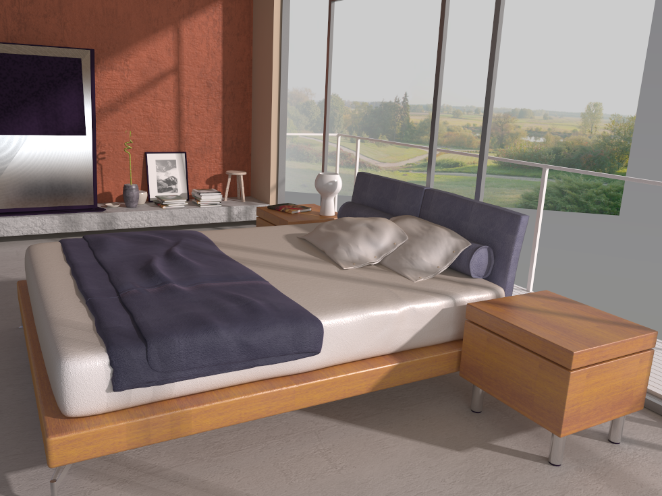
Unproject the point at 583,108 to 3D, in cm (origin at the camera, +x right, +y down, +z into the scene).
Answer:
(914, -507, 2171)

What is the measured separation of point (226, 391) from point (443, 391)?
1.29 meters

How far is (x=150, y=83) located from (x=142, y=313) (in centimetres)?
463

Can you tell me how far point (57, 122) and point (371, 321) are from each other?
4368 mm

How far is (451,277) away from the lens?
3307mm

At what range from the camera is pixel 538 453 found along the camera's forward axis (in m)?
2.69

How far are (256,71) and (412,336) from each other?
16.0 ft

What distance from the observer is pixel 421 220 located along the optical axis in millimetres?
3688

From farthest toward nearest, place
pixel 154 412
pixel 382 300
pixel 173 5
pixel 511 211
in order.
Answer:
1. pixel 173 5
2. pixel 511 211
3. pixel 382 300
4. pixel 154 412

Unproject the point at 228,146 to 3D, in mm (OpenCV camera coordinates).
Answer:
(-1216, -1204, 7089)

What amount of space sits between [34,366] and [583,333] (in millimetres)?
2404

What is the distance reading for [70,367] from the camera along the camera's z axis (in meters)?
2.16

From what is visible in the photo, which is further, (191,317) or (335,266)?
(335,266)

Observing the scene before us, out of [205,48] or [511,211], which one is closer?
[511,211]

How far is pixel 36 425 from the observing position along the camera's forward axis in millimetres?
2719

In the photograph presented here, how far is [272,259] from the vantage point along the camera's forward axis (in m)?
3.52

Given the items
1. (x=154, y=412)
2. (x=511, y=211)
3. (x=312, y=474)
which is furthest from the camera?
(x=511, y=211)

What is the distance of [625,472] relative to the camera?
259 cm

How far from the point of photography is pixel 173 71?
6.57 metres

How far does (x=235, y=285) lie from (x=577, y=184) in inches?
860

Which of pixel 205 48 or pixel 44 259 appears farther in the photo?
pixel 205 48

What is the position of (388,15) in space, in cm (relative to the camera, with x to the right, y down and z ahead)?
(212, -859, 2211)

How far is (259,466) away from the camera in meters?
2.50
